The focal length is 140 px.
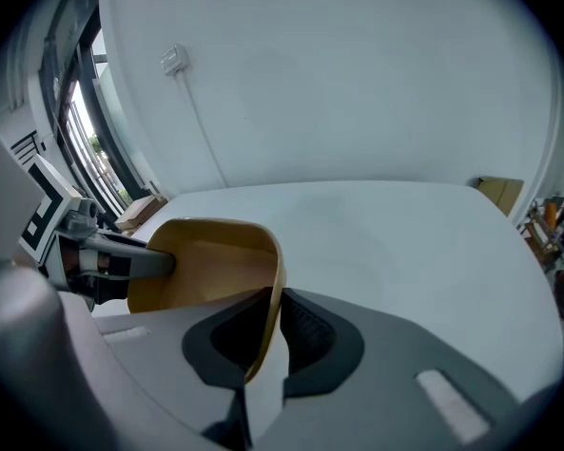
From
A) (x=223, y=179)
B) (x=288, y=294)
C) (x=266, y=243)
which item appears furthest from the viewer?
(x=223, y=179)

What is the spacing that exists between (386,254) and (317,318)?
184mm

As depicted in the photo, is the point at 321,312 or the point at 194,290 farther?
the point at 194,290

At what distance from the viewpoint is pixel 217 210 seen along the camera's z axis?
1.336 ft

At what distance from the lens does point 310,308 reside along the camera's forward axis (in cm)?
7.6

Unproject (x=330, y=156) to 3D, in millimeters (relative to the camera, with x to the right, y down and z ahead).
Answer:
(150, -214, 405)

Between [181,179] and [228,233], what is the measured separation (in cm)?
62.8

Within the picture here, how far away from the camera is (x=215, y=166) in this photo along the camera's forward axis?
0.498 meters

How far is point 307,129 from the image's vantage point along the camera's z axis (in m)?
0.365

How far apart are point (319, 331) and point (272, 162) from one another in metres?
0.476

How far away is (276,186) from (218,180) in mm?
273

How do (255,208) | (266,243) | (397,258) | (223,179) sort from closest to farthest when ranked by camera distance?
(266,243)
(397,258)
(255,208)
(223,179)

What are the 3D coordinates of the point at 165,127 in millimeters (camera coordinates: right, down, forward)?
(-454, -379, 400)

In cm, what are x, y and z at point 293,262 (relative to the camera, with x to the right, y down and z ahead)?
(1.8, 5.9, 22.5)

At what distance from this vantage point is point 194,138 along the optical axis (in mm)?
427

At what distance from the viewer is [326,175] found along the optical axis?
44.9 centimetres

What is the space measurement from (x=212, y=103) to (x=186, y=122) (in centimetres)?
13.2

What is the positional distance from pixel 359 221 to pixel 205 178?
1.896ft

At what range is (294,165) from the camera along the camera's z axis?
17.70 inches

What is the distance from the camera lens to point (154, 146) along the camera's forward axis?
1.496 feet

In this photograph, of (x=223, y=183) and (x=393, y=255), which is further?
(x=223, y=183)

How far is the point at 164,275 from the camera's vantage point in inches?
5.75

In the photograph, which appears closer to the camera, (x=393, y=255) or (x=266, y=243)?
(x=266, y=243)
